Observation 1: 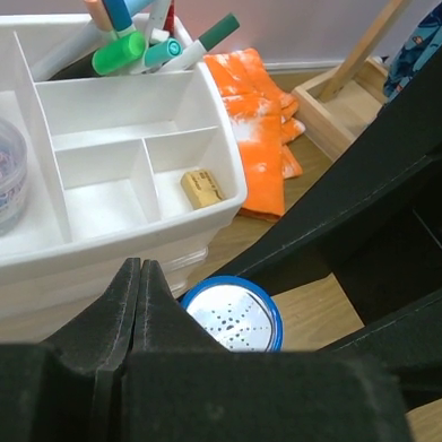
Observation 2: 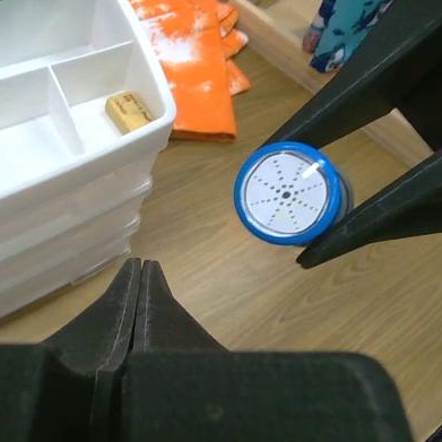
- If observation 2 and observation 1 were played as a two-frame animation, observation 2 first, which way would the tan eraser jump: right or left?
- Right
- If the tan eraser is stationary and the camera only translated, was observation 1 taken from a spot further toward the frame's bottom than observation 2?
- No
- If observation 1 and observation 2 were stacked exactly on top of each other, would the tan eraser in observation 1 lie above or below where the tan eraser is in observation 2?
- Below
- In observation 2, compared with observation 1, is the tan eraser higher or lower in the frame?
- Higher
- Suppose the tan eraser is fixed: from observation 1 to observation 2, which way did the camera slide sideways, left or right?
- Right
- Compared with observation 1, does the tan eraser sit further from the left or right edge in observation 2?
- Right
